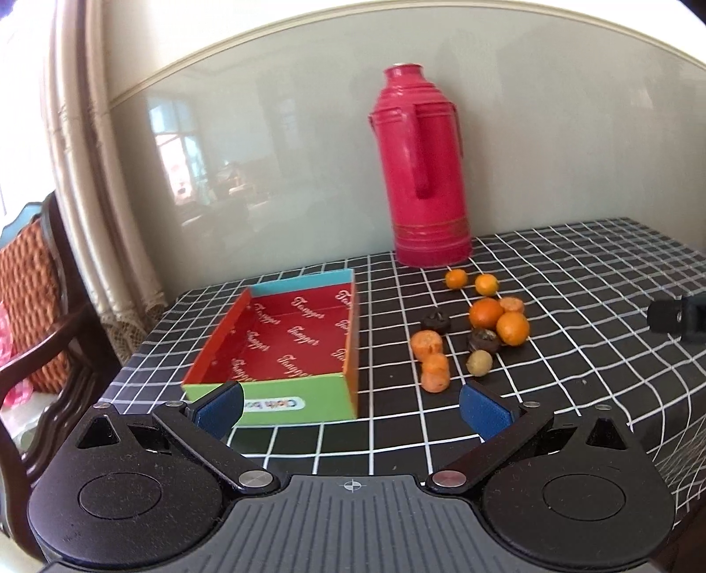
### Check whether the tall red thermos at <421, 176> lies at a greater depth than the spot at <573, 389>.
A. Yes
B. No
A. Yes

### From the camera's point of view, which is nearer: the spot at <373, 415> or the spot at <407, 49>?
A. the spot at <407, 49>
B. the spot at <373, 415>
B. the spot at <373, 415>

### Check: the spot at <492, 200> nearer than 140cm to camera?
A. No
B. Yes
B. Yes

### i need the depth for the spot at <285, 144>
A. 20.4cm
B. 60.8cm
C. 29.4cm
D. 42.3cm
B. 60.8cm

